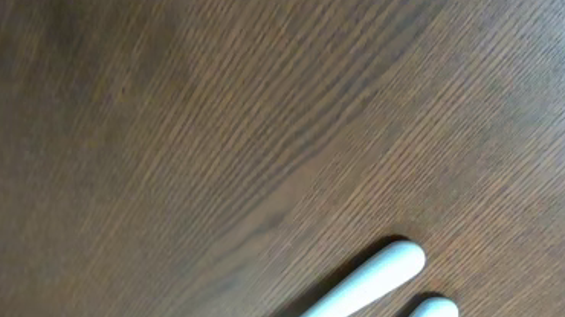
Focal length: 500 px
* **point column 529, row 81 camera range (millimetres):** 203
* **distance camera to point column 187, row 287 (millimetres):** 271
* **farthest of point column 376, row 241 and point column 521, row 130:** point column 376, row 241
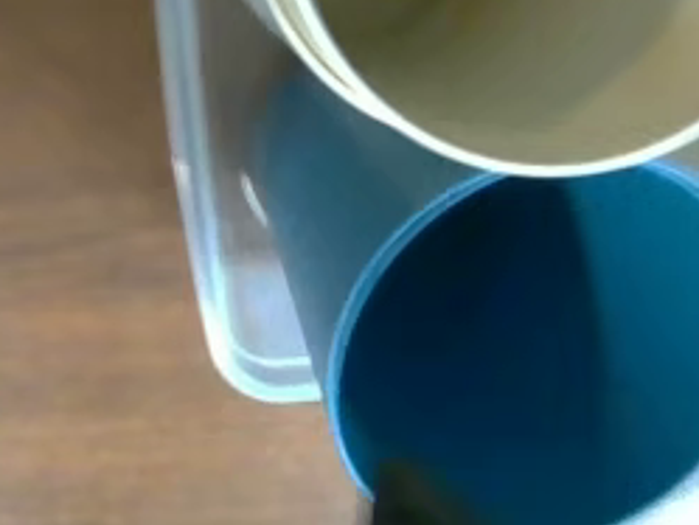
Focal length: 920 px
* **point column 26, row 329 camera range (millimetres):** 345
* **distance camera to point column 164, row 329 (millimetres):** 356
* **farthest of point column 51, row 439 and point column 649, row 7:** point column 51, row 439
